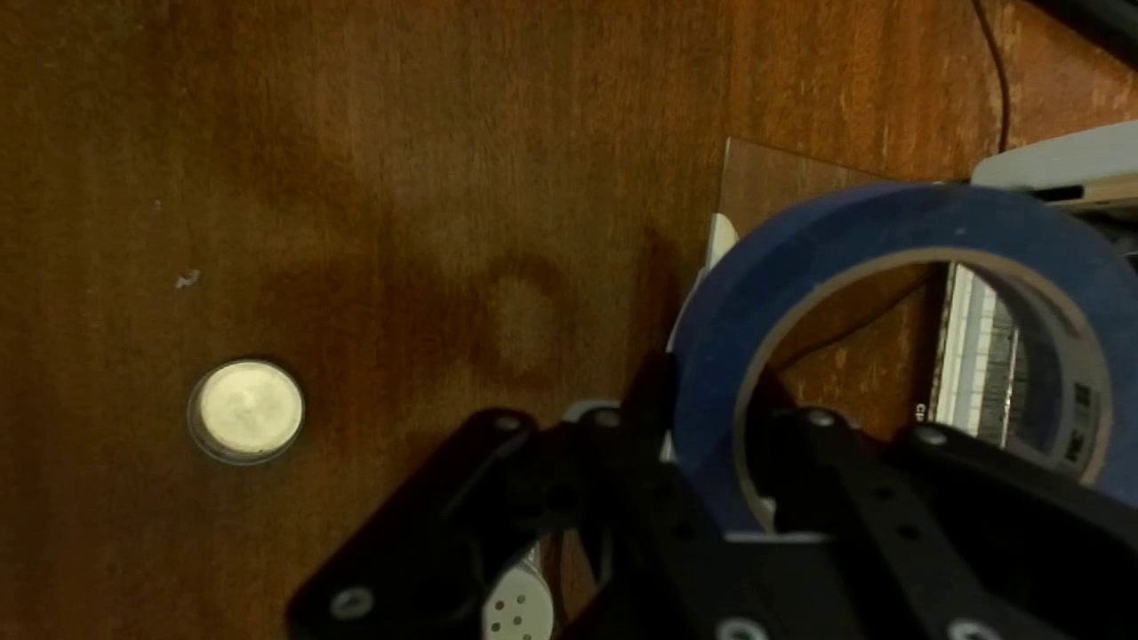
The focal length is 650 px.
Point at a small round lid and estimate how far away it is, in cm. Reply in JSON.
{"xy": [247, 411], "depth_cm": 27.8}
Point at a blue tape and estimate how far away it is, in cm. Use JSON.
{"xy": [899, 221], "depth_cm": 12.8}
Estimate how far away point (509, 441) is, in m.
0.116
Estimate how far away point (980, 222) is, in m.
0.126
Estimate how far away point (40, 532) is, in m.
0.257
